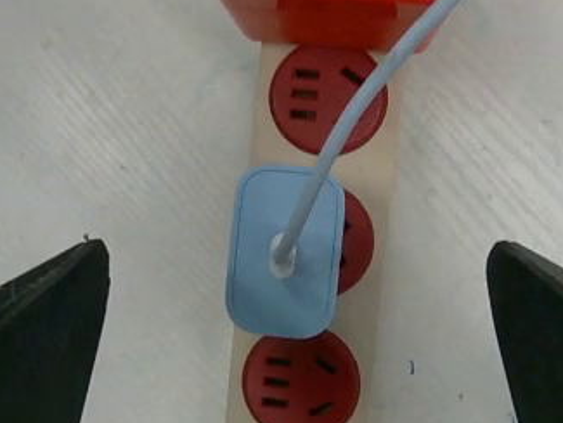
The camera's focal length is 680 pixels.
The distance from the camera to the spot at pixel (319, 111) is 20.8 centimetres.
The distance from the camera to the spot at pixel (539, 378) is 12.1 centimetres.
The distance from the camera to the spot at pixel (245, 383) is 21.4 centimetres.
